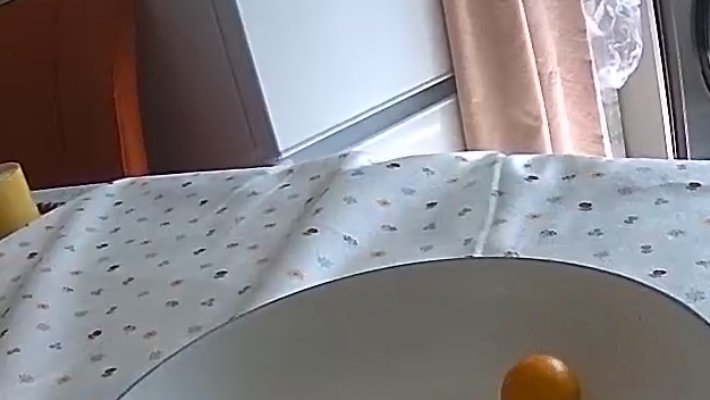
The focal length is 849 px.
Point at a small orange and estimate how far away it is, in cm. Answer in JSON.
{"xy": [539, 396], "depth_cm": 25.2}
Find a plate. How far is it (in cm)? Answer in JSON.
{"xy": [291, 372], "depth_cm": 29.6}
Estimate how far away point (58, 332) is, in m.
0.413
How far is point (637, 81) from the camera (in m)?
1.524
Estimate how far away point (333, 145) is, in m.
1.120
